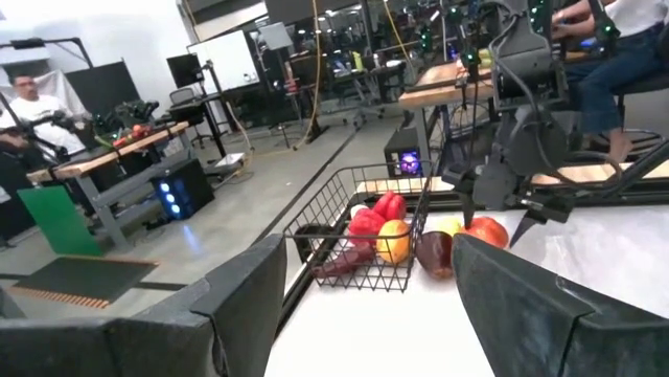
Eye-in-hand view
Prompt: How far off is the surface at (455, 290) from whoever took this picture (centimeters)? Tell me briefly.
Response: The distance between the lens and the surface at (455, 290) is 52.2 cm.

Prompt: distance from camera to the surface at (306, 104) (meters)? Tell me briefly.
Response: The camera sees the surface at (306, 104) at a depth of 4.574 m.

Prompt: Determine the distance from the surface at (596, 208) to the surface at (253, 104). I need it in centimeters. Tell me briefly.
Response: Taking depth into account, the surface at (596, 208) and the surface at (253, 104) are 468.8 cm apart.

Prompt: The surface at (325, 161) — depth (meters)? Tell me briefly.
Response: From the lens, the surface at (325, 161) is about 3.654 m away.

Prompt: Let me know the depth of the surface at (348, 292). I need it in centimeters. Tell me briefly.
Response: Along the camera's viewing axis, the surface at (348, 292) is 58.0 cm out.

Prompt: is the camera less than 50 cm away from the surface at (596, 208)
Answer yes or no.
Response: no

